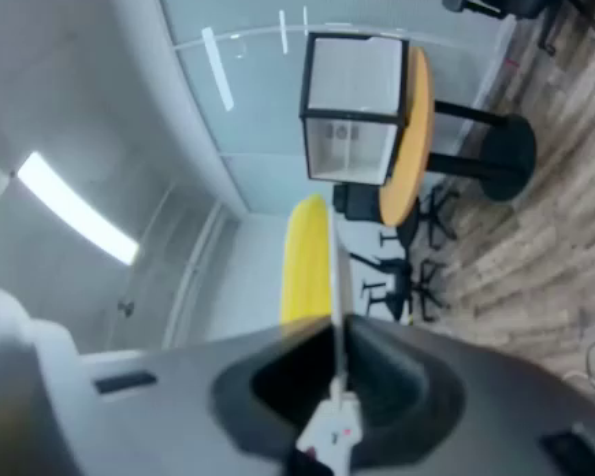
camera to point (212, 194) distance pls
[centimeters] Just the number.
286.3
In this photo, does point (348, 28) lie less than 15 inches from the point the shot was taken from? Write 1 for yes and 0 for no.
0
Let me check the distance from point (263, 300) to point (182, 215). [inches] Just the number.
70.7
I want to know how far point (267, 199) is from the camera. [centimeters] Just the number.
268.2
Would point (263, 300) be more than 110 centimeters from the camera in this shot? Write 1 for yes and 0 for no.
1
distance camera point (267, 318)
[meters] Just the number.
2.574
